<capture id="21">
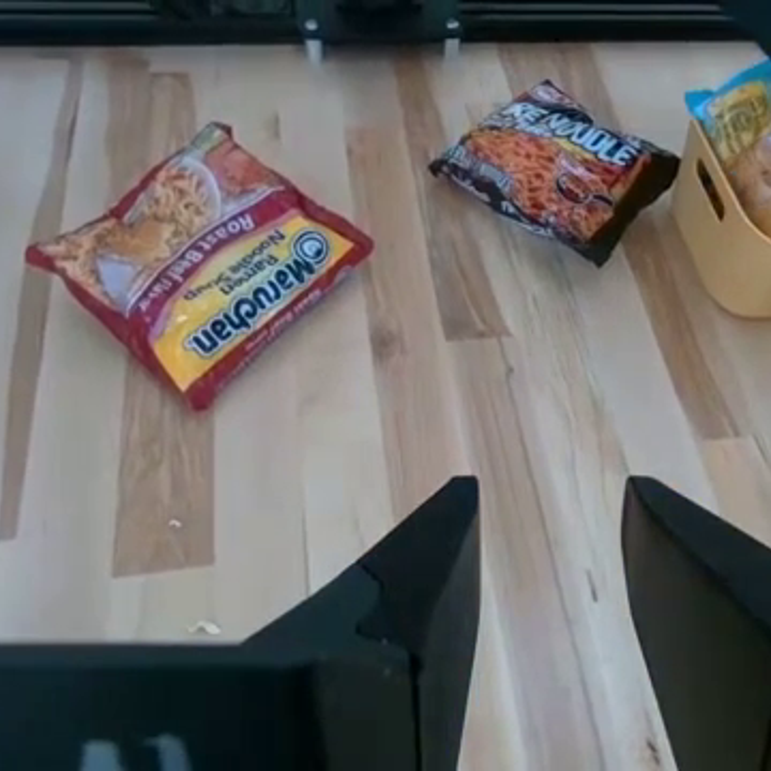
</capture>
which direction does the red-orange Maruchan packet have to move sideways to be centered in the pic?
right
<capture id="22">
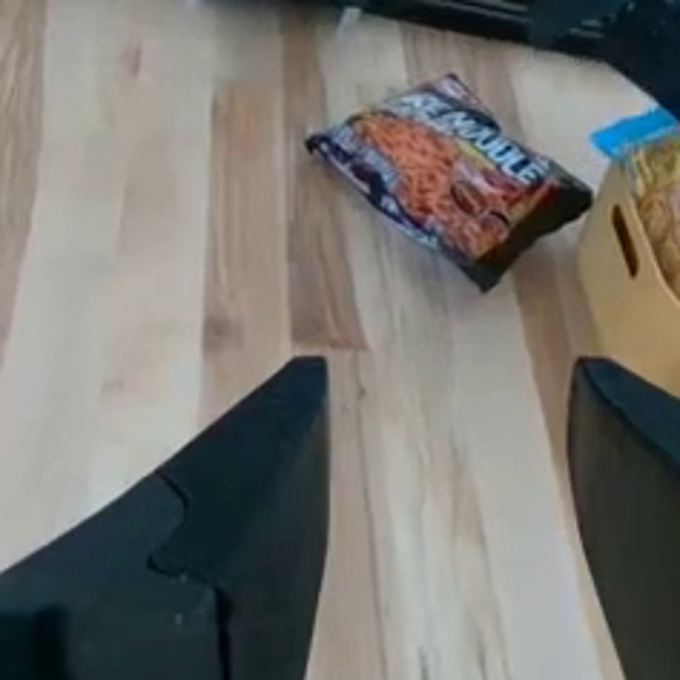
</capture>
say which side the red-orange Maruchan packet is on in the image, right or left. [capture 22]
right
